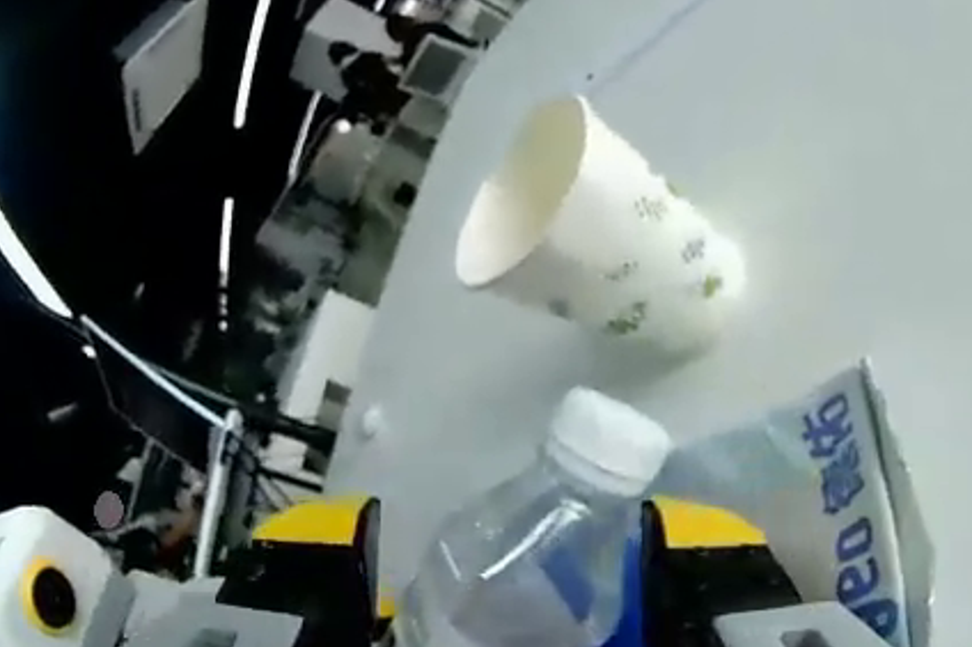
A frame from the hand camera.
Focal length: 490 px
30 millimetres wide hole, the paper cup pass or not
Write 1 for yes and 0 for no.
0
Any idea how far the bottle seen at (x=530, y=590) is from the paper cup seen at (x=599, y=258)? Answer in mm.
Around 87 millimetres.
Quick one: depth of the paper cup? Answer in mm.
The depth is 122 millimetres.
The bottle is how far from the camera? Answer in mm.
Somewhere near 104 millimetres.
